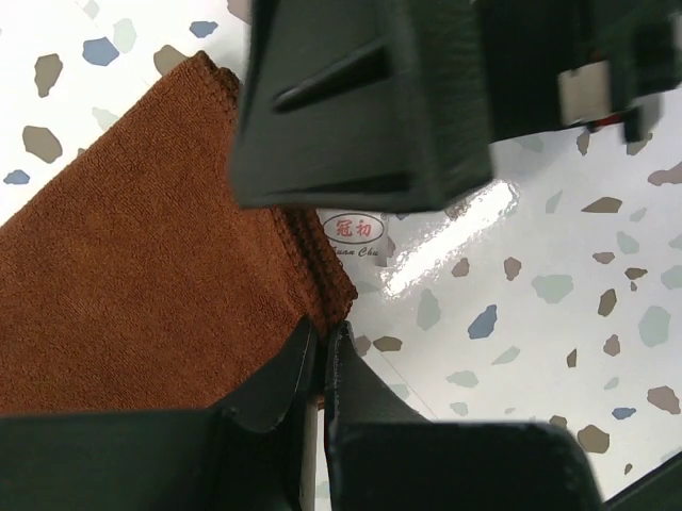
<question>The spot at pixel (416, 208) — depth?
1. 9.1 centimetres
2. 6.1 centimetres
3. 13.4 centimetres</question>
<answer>2.</answer>
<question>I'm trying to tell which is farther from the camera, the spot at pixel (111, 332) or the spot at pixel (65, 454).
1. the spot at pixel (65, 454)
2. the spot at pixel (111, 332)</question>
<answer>2.</answer>
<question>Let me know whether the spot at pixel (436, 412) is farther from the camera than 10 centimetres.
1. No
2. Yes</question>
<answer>2.</answer>
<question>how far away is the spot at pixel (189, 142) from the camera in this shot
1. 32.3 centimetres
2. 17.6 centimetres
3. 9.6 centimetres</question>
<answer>2.</answer>
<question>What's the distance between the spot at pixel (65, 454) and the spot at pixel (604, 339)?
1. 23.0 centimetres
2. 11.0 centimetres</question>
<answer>1.</answer>
